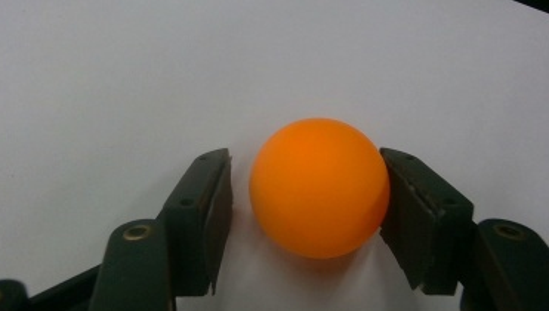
Question: depth of the orange ball at pixel [318, 188]
In cm, please.
Answer: 7.1 cm

Question: Depth of pixel [423, 280] from the viewer? In cm, please.
Answer: 6.9 cm

Question: Estimate the real-world distance between the orange ball at pixel [318, 188] and pixel [423, 280]. In cm, please.
Answer: 3.0 cm

Question: Give me the direct distance from pixel [187, 116] to pixel [293, 36]. In cm, please.
Answer: 6.9 cm

